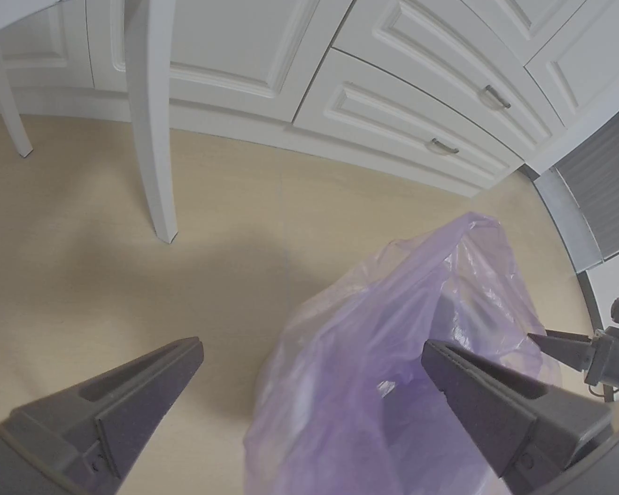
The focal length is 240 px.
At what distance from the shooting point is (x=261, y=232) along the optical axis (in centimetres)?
43.4

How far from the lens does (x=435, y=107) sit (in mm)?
441

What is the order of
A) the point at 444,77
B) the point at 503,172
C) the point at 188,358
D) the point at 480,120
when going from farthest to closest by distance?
the point at 503,172
the point at 480,120
the point at 444,77
the point at 188,358

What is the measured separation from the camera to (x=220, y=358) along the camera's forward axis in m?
0.323

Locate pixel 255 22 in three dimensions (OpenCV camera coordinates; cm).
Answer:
(-8.3, -33.2, 26.7)

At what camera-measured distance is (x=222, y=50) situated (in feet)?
0.986

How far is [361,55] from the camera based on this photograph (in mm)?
332

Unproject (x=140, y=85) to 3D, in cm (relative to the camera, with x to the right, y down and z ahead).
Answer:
(-12.2, -11.2, 12.8)

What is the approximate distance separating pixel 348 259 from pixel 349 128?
0.282 metres

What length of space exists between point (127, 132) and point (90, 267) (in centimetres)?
28.7

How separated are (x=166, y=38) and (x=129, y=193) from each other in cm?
32.5

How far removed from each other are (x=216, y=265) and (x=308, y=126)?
0.332m

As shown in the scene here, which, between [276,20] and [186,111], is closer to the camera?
[276,20]

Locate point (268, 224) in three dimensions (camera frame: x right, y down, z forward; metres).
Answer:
(-0.076, -0.043, 0.448)

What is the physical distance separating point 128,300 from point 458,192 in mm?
997

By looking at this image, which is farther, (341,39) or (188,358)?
(341,39)

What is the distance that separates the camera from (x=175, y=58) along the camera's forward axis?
296mm

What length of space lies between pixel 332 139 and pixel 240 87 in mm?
240

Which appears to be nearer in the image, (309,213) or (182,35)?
(182,35)

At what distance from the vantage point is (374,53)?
329 millimetres

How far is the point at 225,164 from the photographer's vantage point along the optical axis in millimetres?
460

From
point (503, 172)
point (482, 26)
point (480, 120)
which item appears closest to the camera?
point (482, 26)

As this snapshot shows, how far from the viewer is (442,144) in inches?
21.37
